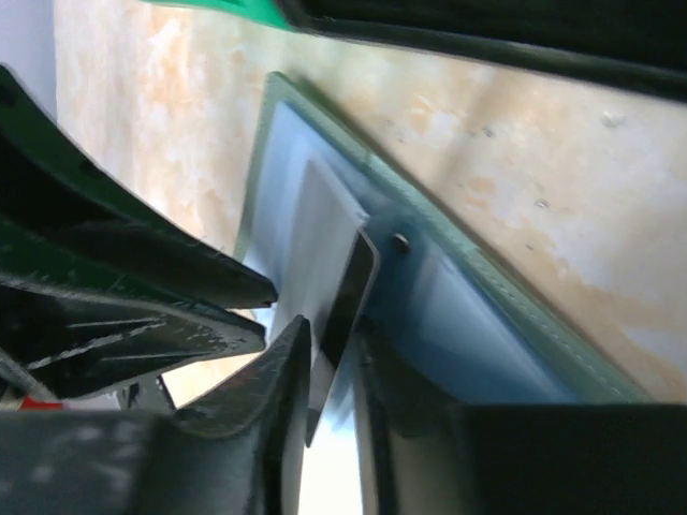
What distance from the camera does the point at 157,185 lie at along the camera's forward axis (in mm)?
305

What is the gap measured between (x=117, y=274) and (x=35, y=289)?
23mm

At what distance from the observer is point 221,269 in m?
0.178

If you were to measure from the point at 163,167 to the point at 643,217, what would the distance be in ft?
0.884

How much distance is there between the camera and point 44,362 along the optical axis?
0.513ft

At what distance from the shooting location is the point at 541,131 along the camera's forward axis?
101 mm

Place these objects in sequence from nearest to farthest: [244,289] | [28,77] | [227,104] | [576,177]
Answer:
1. [576,177]
2. [244,289]
3. [227,104]
4. [28,77]

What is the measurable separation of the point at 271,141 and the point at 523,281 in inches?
4.53

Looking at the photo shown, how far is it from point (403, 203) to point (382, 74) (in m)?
0.038

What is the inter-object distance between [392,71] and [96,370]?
149 mm

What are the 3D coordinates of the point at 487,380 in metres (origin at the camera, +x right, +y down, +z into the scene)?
(0.037, 0.032, 0.119)

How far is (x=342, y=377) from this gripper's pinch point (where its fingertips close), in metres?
0.019

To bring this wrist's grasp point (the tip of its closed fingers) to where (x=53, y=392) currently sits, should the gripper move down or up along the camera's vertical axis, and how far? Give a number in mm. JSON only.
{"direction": "down", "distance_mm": 27}

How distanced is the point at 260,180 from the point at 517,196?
4.65 inches

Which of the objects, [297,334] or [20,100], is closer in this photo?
[297,334]

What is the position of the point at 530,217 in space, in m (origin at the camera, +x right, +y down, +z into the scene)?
(0.043, -0.009, 0.105)

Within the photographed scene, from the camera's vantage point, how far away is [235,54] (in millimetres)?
201

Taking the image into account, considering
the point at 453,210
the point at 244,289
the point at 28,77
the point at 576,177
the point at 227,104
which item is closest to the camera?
the point at 576,177

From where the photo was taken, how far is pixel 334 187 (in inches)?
5.68

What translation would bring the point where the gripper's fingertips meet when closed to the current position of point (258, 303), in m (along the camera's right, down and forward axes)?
(-0.031, -0.003, 0.041)

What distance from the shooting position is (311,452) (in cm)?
19.4

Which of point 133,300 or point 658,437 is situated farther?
point 133,300

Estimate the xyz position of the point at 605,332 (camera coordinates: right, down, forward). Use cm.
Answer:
(5.5, 1.5, 9.5)

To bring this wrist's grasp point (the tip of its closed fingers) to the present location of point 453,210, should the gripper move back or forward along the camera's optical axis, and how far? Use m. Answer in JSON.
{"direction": "back", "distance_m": 0.027}

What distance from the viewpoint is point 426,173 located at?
127 millimetres

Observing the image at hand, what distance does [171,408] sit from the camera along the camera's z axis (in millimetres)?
347

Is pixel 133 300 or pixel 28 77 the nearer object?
pixel 133 300
